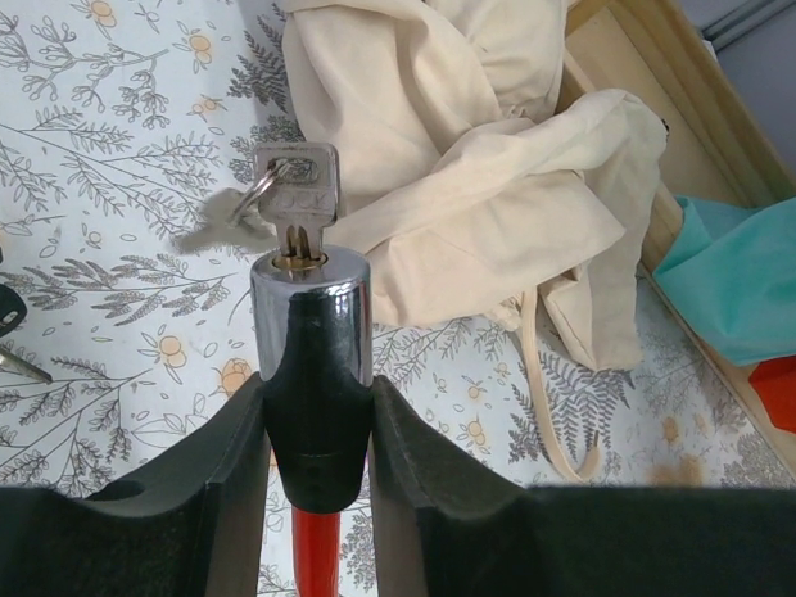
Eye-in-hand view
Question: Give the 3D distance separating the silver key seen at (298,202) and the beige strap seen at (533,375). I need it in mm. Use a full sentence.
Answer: As the crow flies, the silver key seen at (298,202) to the beige strap seen at (533,375) is 331 millimetres.

